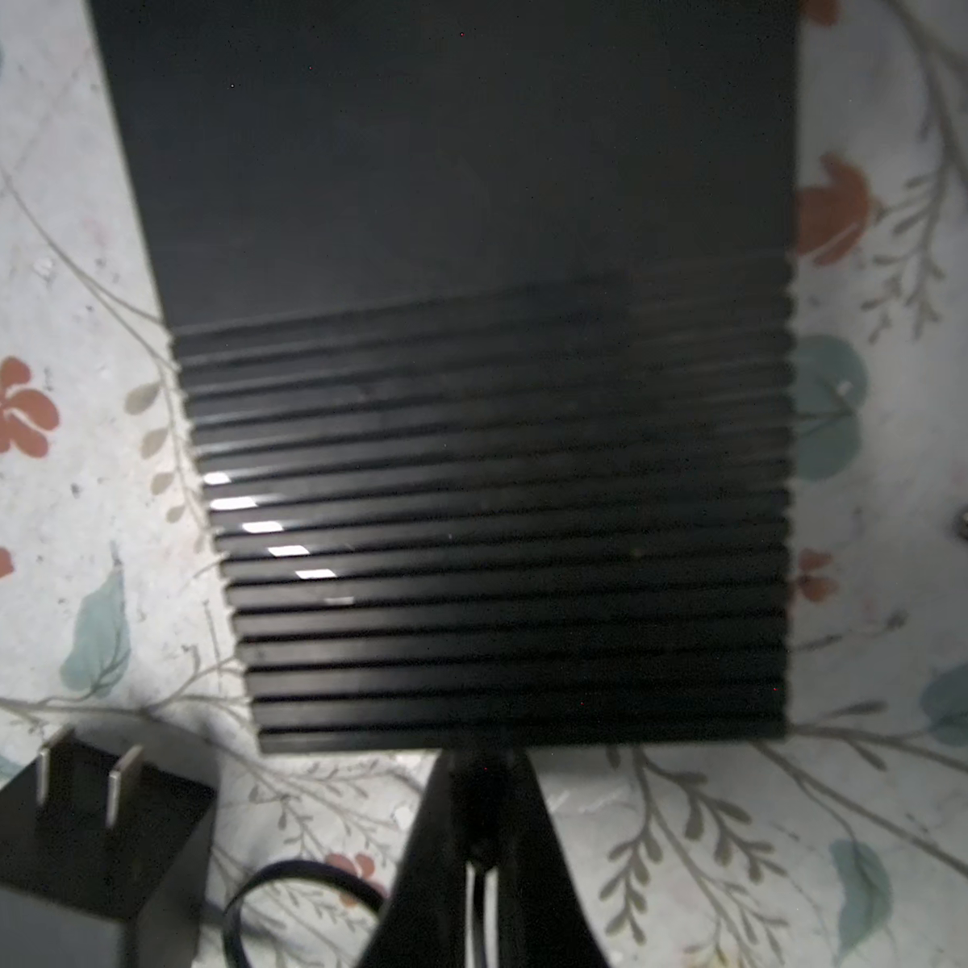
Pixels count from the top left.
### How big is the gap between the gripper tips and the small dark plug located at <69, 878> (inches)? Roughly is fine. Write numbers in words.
three inches

